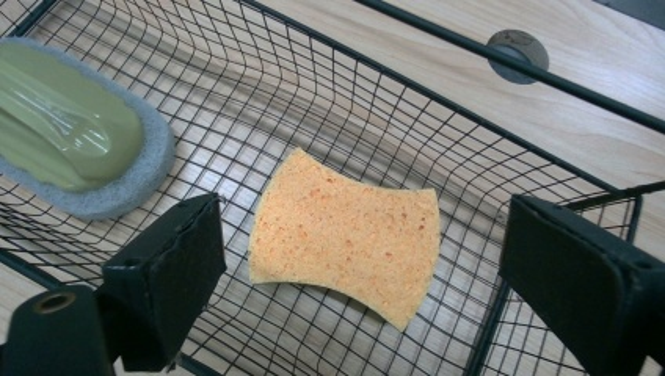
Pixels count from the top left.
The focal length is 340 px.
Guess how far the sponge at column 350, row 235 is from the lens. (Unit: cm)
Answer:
18.2cm
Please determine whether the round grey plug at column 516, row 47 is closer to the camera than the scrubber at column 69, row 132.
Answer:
No
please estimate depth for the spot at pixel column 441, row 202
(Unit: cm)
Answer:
22.1cm
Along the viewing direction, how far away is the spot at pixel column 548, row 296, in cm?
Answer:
7.6cm
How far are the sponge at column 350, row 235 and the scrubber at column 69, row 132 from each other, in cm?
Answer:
15.2cm
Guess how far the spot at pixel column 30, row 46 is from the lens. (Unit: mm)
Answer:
213mm
